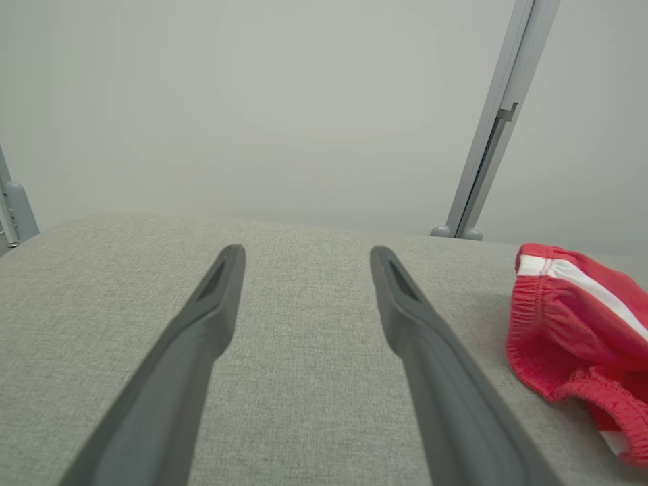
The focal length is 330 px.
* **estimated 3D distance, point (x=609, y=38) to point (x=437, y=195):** 38 cm
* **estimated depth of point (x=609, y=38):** 53 cm
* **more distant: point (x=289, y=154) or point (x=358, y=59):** Point (x=289, y=154)
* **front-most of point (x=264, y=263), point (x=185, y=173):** Point (x=264, y=263)
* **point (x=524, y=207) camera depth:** 70 cm
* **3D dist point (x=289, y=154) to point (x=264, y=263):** 39 cm
